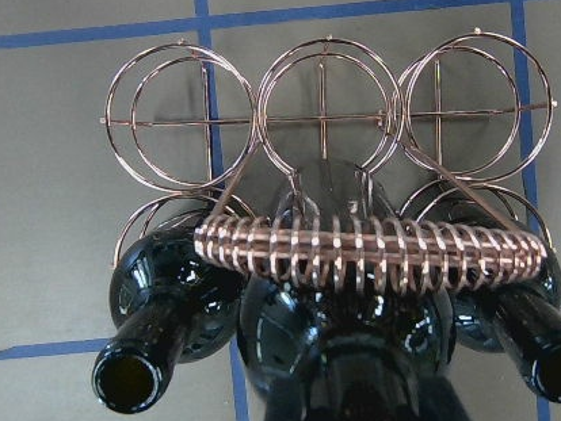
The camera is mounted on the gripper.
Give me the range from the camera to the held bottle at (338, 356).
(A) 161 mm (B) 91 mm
A
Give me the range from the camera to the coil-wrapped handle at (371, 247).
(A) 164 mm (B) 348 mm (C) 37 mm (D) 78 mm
A
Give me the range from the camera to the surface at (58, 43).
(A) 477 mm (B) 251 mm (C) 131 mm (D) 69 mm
A
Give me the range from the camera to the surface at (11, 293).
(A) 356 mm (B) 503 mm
B
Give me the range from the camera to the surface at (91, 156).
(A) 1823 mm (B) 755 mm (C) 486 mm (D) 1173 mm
C
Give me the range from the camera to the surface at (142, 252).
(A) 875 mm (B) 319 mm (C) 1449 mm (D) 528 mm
B
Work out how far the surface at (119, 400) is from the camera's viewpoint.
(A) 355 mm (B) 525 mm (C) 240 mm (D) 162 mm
C
